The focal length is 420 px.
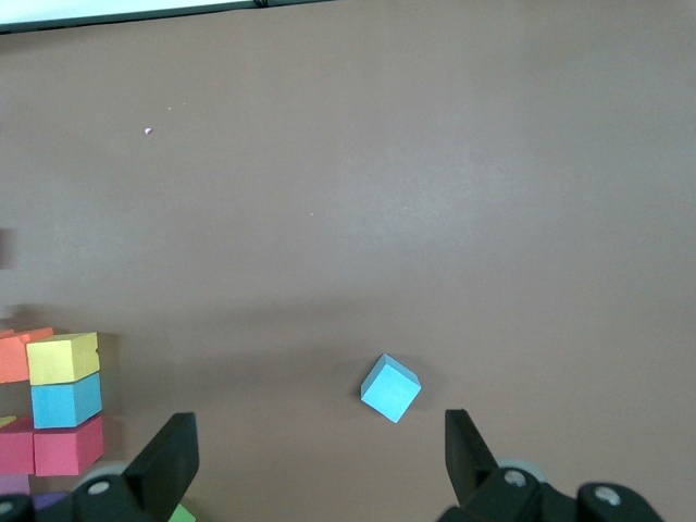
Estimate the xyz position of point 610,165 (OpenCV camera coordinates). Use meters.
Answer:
(0.376, -0.140, 0.603)

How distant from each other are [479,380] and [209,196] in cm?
48.2

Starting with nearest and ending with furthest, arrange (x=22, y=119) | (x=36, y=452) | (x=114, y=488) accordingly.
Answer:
1. (x=114, y=488)
2. (x=36, y=452)
3. (x=22, y=119)

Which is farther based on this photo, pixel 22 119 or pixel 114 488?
pixel 22 119

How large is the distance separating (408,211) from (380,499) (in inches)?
17.16

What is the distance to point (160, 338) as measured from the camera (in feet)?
2.067

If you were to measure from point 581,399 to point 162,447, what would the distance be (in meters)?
0.654

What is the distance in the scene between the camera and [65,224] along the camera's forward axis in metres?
0.625

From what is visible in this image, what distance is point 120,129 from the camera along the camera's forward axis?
616mm

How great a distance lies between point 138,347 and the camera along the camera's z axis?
63.1 cm

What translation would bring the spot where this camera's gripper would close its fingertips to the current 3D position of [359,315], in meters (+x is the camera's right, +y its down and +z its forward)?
(0.024, 0.019, 0.458)

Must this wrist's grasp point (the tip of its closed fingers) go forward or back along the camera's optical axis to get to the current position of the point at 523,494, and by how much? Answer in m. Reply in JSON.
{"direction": "back", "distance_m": 0.066}

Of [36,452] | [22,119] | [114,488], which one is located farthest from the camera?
[22,119]

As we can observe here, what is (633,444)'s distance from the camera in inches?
24.41

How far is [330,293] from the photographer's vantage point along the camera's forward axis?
0.621 m

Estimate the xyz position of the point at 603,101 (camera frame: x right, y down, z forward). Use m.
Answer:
(0.363, -0.232, 0.599)

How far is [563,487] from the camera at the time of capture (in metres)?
0.625

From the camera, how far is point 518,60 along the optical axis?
0.600 m

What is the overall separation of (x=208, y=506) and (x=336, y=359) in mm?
304

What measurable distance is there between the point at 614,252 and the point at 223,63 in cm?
63.4

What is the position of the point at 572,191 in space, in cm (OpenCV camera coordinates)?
(32.2, -10.3, 60.6)

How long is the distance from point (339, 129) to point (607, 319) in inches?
18.89

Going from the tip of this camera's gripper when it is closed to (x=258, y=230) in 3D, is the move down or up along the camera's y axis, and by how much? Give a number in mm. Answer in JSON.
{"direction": "up", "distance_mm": 108}

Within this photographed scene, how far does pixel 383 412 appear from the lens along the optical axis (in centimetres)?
56.7

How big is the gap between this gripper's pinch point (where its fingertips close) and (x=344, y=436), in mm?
508

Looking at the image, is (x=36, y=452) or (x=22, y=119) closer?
(x=36, y=452)
